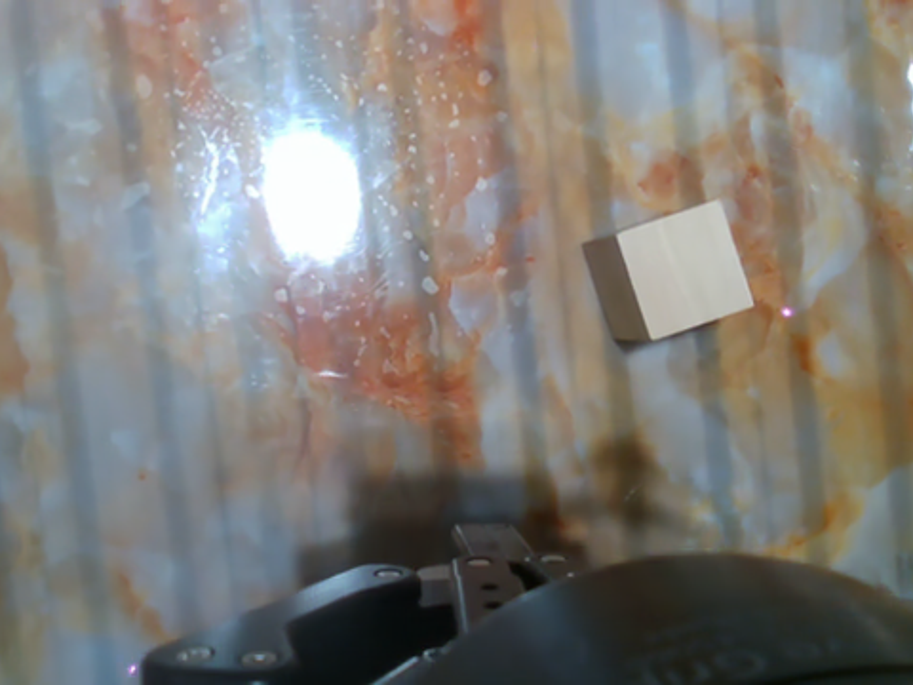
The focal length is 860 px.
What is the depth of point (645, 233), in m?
0.38
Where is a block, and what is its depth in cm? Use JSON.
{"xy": [668, 278], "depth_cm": 38.0}
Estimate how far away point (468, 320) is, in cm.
42.8
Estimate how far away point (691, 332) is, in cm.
43.0
